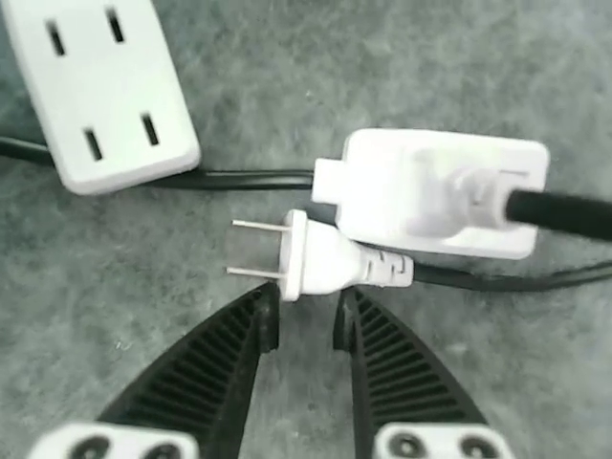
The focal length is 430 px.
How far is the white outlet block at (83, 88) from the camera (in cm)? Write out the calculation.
True span ≈ 3.0 cm
Edge pixels: (32, 105), (172, 60)
Apparent span = √((172 - 32)² + (105 - 60)²) = 147 px
Depth = focal length × true span / apparent span = 430 × 3.0 / 147 = 8.8 cm
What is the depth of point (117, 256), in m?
0.119
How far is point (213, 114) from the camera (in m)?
0.114
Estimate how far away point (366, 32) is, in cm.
11.4
